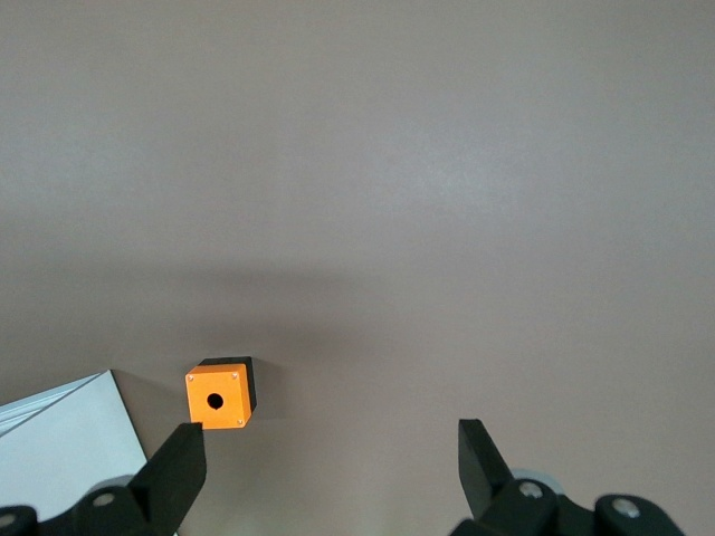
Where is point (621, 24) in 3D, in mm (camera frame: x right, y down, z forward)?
(332, -312, 544)

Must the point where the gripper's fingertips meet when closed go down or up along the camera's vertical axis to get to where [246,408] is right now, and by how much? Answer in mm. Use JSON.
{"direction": "down", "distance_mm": 125}

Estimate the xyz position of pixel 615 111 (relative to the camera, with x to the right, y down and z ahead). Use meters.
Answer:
(0.332, -0.207, 0.558)

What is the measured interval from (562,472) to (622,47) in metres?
0.587

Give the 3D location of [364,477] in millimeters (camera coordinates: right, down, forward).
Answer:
(7, 306, 633)

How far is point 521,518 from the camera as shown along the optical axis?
9.4 cm

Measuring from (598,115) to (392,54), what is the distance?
28.0cm

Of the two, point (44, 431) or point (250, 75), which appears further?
point (250, 75)

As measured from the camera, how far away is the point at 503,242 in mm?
584

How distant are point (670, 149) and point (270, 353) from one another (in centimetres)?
60.4

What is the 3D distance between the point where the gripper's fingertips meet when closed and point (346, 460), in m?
0.516

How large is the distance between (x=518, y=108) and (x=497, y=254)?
192mm

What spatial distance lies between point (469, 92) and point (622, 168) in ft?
0.742

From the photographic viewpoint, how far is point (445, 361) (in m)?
0.607

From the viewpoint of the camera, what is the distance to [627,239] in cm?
57.8

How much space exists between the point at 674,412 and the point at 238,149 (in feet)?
2.329

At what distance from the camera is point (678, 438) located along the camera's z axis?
24.04 inches

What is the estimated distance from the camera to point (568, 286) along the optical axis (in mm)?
589

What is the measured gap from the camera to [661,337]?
59.3 cm

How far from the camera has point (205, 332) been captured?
613mm

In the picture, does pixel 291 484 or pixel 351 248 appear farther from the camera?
pixel 291 484

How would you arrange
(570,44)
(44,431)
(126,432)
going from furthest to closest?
1. (126,432)
2. (570,44)
3. (44,431)

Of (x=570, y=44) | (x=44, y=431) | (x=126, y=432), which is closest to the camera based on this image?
(x=44, y=431)

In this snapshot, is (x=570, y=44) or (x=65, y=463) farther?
(x=570, y=44)

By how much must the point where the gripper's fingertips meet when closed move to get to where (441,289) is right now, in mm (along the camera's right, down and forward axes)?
(123, -32, 431)

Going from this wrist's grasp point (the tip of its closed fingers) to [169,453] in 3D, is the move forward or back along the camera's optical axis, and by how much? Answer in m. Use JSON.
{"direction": "back", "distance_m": 0.039}

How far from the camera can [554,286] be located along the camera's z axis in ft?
1.933
